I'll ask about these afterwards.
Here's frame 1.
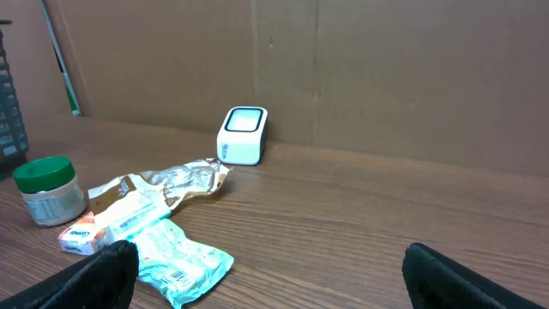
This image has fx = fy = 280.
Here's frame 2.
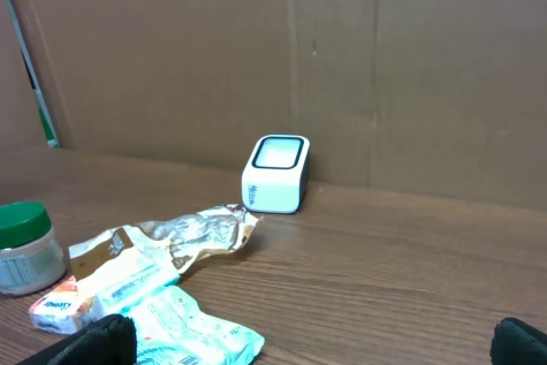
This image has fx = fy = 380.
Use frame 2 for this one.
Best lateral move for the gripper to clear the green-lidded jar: right.
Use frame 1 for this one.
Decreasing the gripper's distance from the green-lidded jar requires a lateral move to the left.
